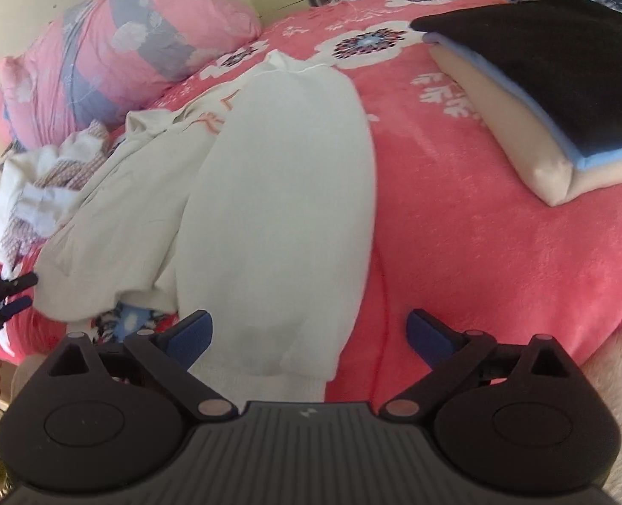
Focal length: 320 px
I need to know which is nearer the camera, point 492,174 or point 107,24.
The closer one is point 492,174.
Does point 521,187 appear deeper in the image than point 60,298?
no
Point 269,39 further away than point 363,244?
yes
How far do you reckon point 105,105 is from point 521,187?
My estimate is 1.066 m.
I'd like to know the distance between point 107,24 and point 492,174.
About 1.095 m apart.
How far is point 105,105 from me, looking through this camera?
I'd estimate 0.765 m.
